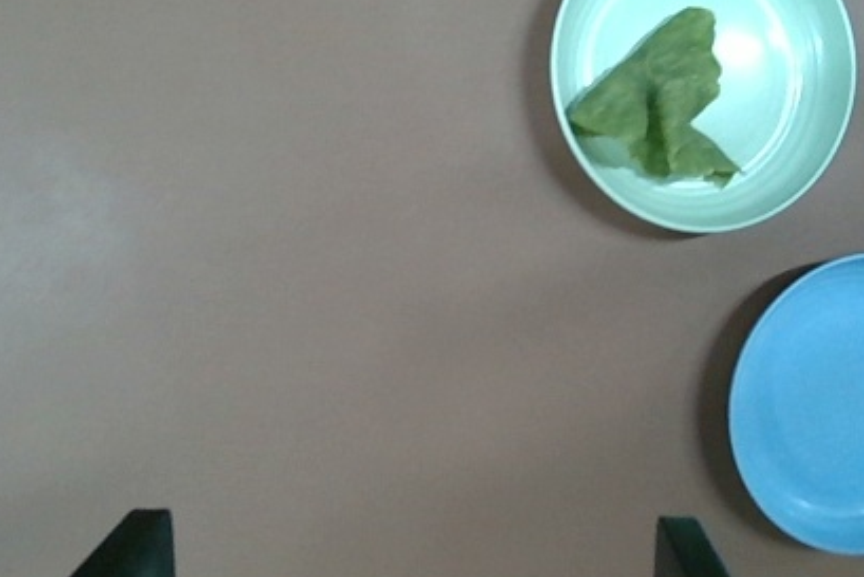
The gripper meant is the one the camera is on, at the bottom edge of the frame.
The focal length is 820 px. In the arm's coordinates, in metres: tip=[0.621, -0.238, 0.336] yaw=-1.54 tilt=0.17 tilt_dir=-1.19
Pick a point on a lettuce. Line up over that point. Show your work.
Lettuce: pixel (658, 106)
Where the gripper would land: (362, 335)
Offset right in the image ≈ 0.181 m
Offset up in the image ≈ 0.134 m
Image right, in the arm's axes = (cos(yaw), sin(yaw)) = (cos(-1.54), sin(-1.54)) = (0.031, -1.000)
Image up, in the arm's axes = (-sin(yaw), cos(yaw)) = (1.000, 0.031)
Move = offset right × image right + offset up × image up = 0.181 × (0.031, -1.000) + 0.134 × (1.000, 0.031) = (0.140, -0.177) m
New position = tip + move = (0.621, -0.238) + (0.140, -0.177) = (0.761, -0.415) m
Distance to move = √(0.140² + (-0.177)²) = 0.226 m
Lined up before the move (within 0.02 m)? 0.226 ≥ 0.02, so no
